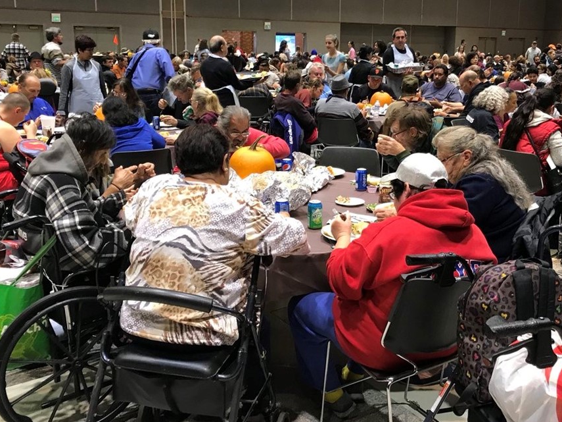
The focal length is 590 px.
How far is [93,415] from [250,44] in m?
17.7

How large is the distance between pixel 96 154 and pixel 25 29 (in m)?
15.5

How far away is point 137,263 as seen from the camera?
2.00 meters

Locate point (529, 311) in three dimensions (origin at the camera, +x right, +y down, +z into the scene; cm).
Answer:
(65, 27, 152)

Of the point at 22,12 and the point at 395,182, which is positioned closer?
the point at 395,182

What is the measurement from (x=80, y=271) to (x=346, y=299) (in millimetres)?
1158

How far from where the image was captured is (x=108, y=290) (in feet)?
5.89

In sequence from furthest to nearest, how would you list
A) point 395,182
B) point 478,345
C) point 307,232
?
point 307,232
point 395,182
point 478,345

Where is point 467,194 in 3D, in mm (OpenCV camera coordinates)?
(850, -75, 2647)

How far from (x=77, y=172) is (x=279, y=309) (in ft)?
3.49

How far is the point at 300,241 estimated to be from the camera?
2.12 metres

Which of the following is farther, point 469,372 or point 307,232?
point 307,232

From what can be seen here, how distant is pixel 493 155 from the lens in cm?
282

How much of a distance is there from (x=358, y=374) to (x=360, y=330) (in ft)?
2.21

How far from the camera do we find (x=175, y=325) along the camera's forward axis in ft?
6.39

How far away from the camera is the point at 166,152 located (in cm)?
411

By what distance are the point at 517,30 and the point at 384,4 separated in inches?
227

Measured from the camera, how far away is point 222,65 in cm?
657

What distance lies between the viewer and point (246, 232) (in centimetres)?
202

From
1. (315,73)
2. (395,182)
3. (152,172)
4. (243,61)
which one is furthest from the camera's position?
(243,61)

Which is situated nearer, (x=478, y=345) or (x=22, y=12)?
(x=478, y=345)

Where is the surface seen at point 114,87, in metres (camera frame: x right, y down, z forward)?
(-1.55, -1.15, 5.63)

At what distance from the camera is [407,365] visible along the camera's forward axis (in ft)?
6.88
